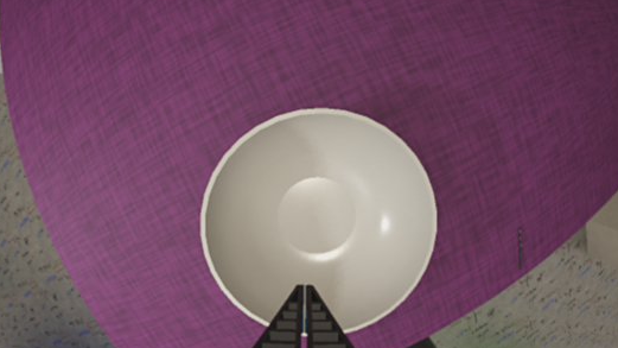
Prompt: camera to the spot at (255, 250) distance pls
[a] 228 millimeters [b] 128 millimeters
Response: [a]

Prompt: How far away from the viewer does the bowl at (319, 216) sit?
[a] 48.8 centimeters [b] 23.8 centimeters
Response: [b]

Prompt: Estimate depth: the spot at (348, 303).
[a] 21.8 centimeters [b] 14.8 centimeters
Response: [a]

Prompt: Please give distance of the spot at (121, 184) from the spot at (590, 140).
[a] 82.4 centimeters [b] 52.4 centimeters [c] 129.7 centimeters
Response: [b]

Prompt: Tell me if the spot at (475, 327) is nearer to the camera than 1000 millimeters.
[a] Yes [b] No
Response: [b]

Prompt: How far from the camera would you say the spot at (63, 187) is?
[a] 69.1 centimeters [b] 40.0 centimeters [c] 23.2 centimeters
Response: [c]

